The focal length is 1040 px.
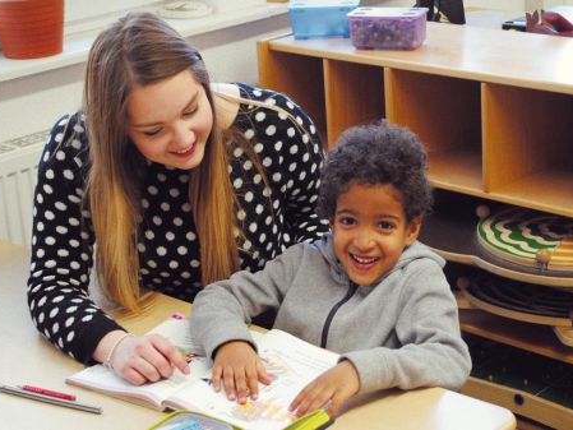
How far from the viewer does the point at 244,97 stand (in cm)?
179

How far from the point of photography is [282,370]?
1453mm

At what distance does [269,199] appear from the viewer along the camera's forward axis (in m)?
1.83

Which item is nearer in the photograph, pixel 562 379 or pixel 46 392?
pixel 46 392

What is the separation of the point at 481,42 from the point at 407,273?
922 mm

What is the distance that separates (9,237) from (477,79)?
3.39 ft

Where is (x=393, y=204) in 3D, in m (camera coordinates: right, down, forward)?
(0.16, -0.02, 1.54)

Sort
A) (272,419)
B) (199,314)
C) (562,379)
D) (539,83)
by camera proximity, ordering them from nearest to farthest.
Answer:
(272,419), (199,314), (539,83), (562,379)

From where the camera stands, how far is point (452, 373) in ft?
4.68

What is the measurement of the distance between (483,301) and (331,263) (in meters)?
0.67

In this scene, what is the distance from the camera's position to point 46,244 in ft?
5.66

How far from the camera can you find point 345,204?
1.56m

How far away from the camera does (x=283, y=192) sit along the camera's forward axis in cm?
186

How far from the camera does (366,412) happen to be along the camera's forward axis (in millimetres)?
1367

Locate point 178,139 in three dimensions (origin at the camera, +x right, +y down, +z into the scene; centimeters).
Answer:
(-16, -11, 155)

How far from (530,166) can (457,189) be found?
18 cm

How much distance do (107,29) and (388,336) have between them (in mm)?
633

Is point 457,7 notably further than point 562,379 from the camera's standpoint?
Yes

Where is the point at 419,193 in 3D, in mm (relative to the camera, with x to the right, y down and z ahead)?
(198, -32, 1558)

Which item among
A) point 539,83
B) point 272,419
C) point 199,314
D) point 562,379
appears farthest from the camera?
point 562,379

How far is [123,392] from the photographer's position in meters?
1.46

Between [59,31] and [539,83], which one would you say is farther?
[59,31]

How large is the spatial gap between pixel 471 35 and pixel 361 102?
0.29 meters
